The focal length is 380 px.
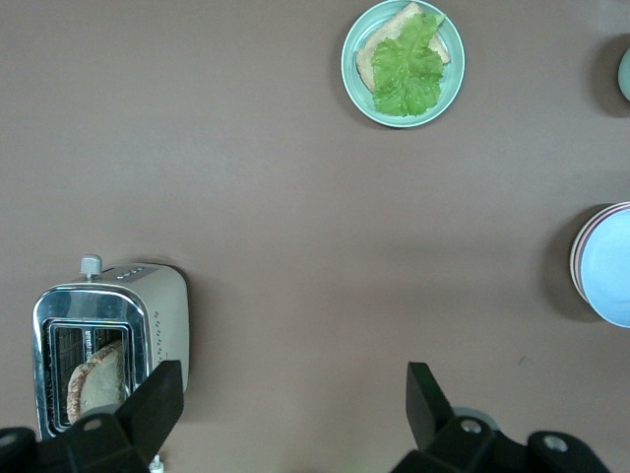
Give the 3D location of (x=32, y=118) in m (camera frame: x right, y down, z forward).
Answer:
(-0.470, -0.201, 0.623)

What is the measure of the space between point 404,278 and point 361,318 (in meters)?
0.10

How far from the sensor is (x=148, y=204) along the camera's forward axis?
2.112 ft

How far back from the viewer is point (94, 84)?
0.62 m

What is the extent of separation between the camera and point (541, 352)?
0.69m

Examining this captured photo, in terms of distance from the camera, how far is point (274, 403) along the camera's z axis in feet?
2.27

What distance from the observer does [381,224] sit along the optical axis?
65.4cm

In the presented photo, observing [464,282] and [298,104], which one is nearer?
[298,104]

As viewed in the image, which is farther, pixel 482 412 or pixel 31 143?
pixel 482 412

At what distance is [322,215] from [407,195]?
0.485 feet

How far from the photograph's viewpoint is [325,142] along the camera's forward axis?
25.05 inches

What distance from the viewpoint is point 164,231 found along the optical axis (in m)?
0.65

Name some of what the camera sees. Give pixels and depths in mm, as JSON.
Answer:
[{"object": "blue plate", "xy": [612, 268], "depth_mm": 653}]

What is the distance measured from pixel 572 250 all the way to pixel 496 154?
21.1 cm

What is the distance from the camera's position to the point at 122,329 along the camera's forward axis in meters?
0.49

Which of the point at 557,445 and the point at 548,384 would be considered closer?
the point at 557,445

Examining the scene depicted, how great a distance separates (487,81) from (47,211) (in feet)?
2.53

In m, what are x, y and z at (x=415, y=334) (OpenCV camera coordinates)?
(0.174, 0.167, 0.679)
